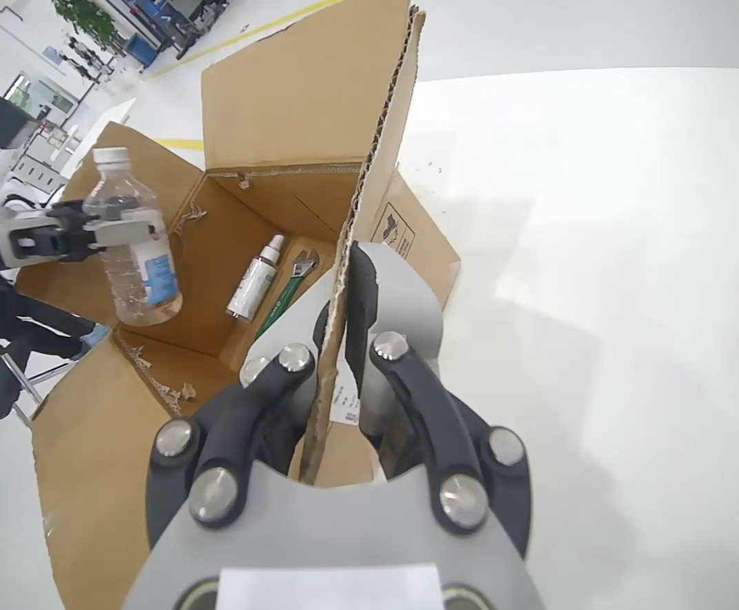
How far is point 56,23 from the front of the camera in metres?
4.135

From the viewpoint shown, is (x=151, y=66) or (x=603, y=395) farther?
(x=151, y=66)

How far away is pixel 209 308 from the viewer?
16.04 inches

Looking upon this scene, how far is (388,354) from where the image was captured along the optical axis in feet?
0.272

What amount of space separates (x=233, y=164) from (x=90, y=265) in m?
0.182

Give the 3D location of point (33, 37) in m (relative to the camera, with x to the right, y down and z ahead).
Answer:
(-5.345, -4.227, 4.101)

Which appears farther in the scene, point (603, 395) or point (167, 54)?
point (167, 54)

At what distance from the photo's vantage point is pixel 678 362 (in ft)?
0.787

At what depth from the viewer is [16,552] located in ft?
5.855

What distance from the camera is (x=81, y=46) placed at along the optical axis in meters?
4.422

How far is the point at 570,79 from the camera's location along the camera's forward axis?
13.79 inches

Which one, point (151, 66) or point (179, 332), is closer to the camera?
point (179, 332)

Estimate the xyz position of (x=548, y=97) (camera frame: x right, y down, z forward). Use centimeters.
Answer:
(20.4, -23.5, 35.8)

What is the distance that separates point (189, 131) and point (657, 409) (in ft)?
11.348

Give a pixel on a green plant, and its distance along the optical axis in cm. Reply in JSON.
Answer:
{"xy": [82, 22], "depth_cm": 414.1}

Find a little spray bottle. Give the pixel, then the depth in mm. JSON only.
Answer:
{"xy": [257, 285], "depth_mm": 415}

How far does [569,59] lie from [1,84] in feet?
24.773

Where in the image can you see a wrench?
(285,294)

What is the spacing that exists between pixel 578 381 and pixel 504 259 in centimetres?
12.4

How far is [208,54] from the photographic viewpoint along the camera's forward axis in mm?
3364
